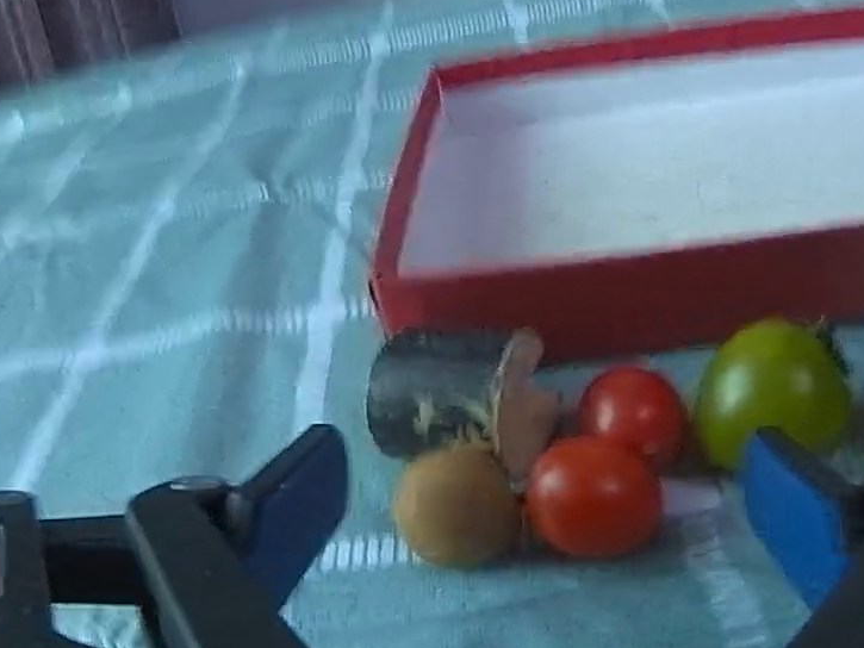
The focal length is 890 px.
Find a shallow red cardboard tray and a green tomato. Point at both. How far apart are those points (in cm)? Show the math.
Shallow red cardboard tray: at (669, 188), depth: about 32.0 cm
Green tomato: at (775, 372), depth: about 18.0 cm
Gap across the image: about 4.4 cm
Depth gap = 32.0 - 18.0 = 14.0 cm
Straight-line distance = sqrt(gap across the image^2 + depth gap^2) = sqrt(4.4^2 + 14.0^2) = 14.7 cm
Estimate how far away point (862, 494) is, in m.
0.100
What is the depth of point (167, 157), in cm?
44.2
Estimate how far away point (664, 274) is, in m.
0.224
